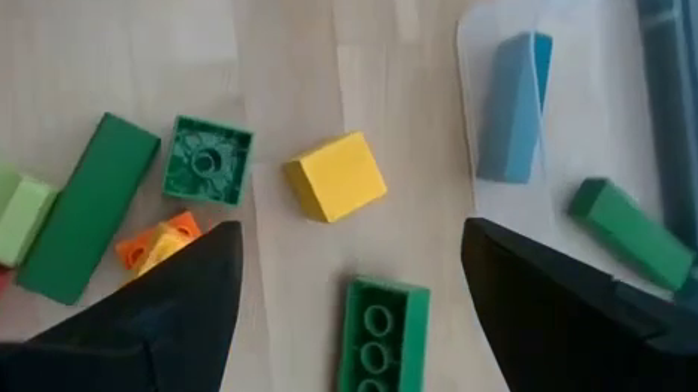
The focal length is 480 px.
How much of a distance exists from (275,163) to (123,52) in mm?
82

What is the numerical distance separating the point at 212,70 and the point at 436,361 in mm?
179

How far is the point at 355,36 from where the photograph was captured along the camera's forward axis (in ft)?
0.772

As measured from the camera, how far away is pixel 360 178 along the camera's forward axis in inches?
8.13

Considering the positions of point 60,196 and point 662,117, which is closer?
point 60,196

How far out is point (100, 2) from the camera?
19.4 cm

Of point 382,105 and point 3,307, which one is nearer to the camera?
point 3,307

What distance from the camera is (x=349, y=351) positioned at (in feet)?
0.735

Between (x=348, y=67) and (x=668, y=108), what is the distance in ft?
0.636

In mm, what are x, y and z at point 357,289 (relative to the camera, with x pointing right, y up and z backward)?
(3, -42, -224)

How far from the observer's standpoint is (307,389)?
22.8cm

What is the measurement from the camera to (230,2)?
21.4cm

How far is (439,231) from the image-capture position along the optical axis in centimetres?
25.2

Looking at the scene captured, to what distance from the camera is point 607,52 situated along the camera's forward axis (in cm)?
28.9

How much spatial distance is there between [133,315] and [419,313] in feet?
0.542

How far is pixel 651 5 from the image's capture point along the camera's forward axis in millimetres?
293

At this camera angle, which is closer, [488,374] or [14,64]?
[14,64]

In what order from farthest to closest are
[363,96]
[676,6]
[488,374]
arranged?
1. [676,6]
2. [488,374]
3. [363,96]

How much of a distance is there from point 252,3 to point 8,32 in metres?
0.104

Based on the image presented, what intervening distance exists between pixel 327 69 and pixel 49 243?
0.465ft

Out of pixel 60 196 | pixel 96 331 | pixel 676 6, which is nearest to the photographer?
pixel 96 331

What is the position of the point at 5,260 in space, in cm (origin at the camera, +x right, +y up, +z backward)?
(-12.0, -2.3, -15.9)

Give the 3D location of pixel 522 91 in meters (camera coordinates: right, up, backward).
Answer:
(0.082, 0.050, -0.235)
